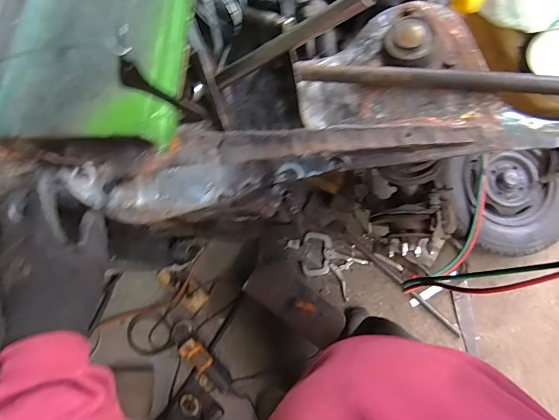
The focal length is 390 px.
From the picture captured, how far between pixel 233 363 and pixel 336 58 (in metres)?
1.234

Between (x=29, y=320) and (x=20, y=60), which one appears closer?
(x=29, y=320)

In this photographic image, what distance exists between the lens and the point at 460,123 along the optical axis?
44.6 cm

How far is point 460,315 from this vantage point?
54.51 inches

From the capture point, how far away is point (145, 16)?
46.2cm

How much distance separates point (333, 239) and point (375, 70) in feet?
3.440

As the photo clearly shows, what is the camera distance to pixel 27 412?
341 mm

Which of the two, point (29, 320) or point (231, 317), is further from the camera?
point (231, 317)

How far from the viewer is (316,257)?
1461 mm

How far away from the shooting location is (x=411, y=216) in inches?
37.49

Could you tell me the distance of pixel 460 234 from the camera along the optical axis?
1.291 m

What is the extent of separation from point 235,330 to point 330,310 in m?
0.455

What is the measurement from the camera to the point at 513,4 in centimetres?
43.2

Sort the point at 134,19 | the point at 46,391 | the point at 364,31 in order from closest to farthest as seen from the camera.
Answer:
the point at 46,391 < the point at 134,19 < the point at 364,31

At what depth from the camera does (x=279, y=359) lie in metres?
1.473

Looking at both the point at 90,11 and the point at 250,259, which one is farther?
the point at 250,259

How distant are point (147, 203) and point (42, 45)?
8.76 inches

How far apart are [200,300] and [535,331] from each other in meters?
1.280

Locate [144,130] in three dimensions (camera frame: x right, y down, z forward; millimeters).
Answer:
(-149, -90, 463)

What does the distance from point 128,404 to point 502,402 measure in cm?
137.9

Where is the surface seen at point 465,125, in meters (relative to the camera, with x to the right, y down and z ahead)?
(0.224, -0.102, 0.436)

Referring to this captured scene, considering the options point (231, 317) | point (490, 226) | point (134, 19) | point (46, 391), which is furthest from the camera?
point (231, 317)

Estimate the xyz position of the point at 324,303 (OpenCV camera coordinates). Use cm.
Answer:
(14.8, 29.4, 121.3)
